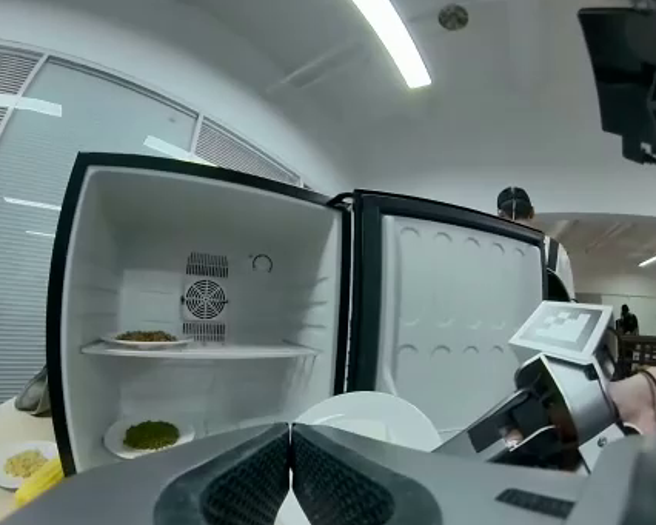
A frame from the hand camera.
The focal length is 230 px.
Where along the depth axis is the spot at pixel [378, 97], counting from the camera (millimetres)?
Answer: 2750
Need depth of the spot at pixel [230, 474] from the camera. Answer in millimetres.
Answer: 50
Could you estimate how far the spot at pixel [94, 242] is from the camera (millimetres)?
Answer: 232
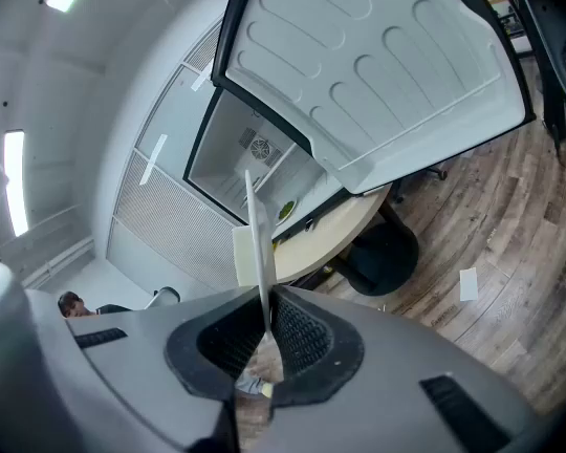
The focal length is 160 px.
Where along the depth axis is the spot at pixel [344, 237], counting from the camera (millimetres)?
Answer: 385
Need depth of the spot at pixel [199, 78] from the camera. Answer in millimetres.
Answer: 1077
Could you estimate how far the spot at pixel [257, 110] is from the camera (millimetres)?
Answer: 285
